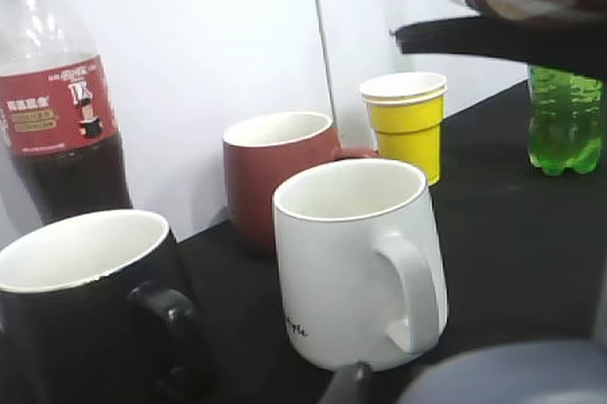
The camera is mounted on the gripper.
Discarding the one that sits higher in the picture, which of the white mug located at (357, 243) or the red mug located at (271, 148) is kept?
the white mug

Lowering the maximum range of a depth filter until one of the handle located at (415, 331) or the red mug located at (271, 148) is dropped, which goes first?
the red mug

To stop the white mug located at (357, 243) from being pushed sideways into the black mug located at (97, 311), which side of the white mug located at (357, 243) should a stopper go on, left or right, as the camera sees it?
left

Which side of the cola bottle located at (38, 58), left or right in the camera view, faces away from the handle?
left

Starting at the camera, which would the arm touch after the longer straight move, the red mug located at (271, 148) or the handle?
the red mug

Suppose the black mug located at (97, 311) is dragged straight away from the handle. Which way does it move in the camera's view, right or left?
left

